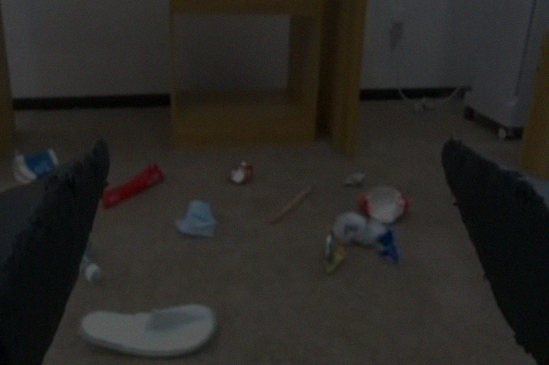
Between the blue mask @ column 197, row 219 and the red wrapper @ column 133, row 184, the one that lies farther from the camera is the red wrapper.
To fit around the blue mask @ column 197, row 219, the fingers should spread 10.1 cm.
